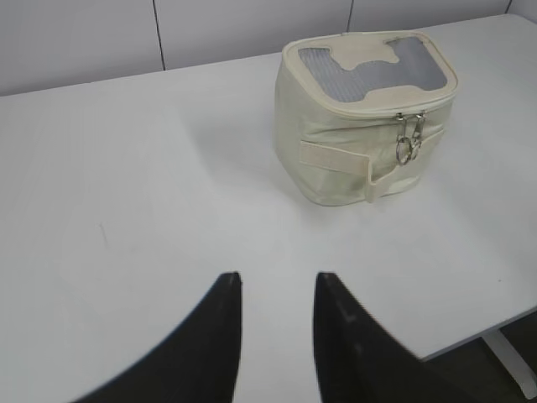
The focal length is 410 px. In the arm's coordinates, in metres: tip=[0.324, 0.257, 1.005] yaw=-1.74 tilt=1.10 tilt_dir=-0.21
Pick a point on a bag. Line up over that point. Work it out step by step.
Bag: pixel (364, 98)
Where the gripper would land: below the picture
Gap right in the picture ≈ 0.095 m
Gap up in the picture ≈ 0.274 m
Picture right, in the arm's axes = (cos(yaw), sin(yaw)) = (cos(-1.74), sin(-1.74)) = (-0.168, -0.986)
Picture up, in the arm's axes = (-sin(yaw), cos(yaw)) = (0.986, -0.168)
Move = gap right * picture right + gap up * picture up = 0.095 * (-0.168, -0.986) + 0.274 * (0.986, -0.168) = (0.254, -0.140) m
Target = tip + move = (0.324, 0.257) + (0.254, -0.140) = (0.578, 0.117) m
Distance to move = sqrt(0.254^2 + (-0.140)^2) = 0.290 m
Lined up before moving (within 0.02 m)? 0.290 >= 0.02, so no
